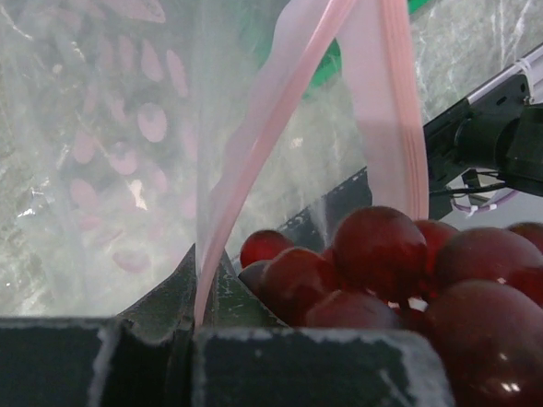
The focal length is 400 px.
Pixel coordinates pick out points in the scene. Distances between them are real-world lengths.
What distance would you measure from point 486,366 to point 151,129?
345mm

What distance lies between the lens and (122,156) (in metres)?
0.366

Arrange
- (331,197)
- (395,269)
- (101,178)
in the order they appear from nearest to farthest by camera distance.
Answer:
(395,269), (101,178), (331,197)

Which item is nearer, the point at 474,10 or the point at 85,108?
the point at 85,108

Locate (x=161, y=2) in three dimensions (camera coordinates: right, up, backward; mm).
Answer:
(-98, 180, -345)

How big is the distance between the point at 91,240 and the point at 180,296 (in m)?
0.325

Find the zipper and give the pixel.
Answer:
(247, 162)

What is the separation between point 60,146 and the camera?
1.124 feet

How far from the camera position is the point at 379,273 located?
0.345ft

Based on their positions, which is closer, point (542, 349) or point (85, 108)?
point (542, 349)

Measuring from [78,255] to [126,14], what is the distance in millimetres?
231

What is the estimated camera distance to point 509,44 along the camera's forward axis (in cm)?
51.6

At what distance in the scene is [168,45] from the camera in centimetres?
35.7

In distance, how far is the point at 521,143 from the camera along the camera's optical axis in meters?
0.416

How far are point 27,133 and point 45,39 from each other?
0.269 ft

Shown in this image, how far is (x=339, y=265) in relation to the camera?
0.110 metres

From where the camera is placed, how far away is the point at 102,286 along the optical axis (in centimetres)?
39.3

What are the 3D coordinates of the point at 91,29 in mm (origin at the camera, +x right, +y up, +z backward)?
(-156, 151, -328)
